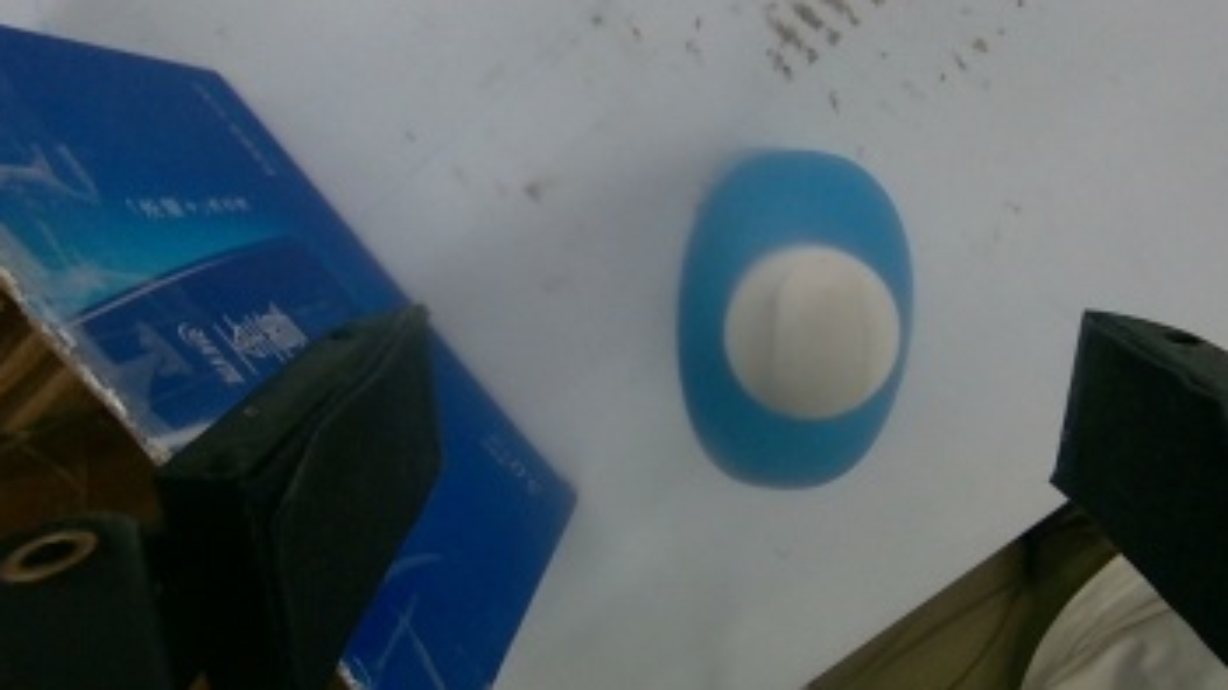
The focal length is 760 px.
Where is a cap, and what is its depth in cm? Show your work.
Location: (813, 330)
Endpoints: (811, 243), (811, 418)
Size in pixels = 418 - 243 = 175 px
Actual size ≈ 3.3 cm
Distance = focal length × actual size / size in pixels = 760 × 3.3 / 175 = 14.3 cm
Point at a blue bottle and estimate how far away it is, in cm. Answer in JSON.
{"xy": [753, 450], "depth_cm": 16.9}
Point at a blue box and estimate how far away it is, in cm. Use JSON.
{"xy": [155, 292], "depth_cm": 20.7}
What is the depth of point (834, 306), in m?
0.138
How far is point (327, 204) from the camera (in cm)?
32.8
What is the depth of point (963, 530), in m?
0.345
